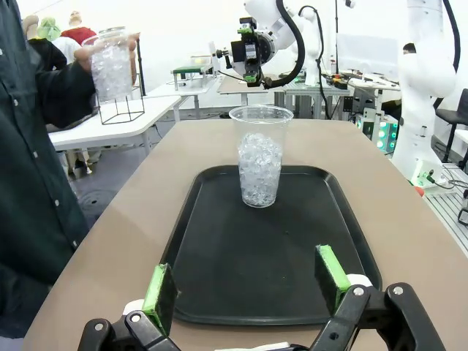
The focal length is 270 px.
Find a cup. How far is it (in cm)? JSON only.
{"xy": [260, 124], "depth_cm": 34.2}
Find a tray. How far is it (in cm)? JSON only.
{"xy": [241, 259], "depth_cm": 33.2}
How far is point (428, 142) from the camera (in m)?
0.628
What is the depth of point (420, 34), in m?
0.498
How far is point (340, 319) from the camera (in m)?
0.079
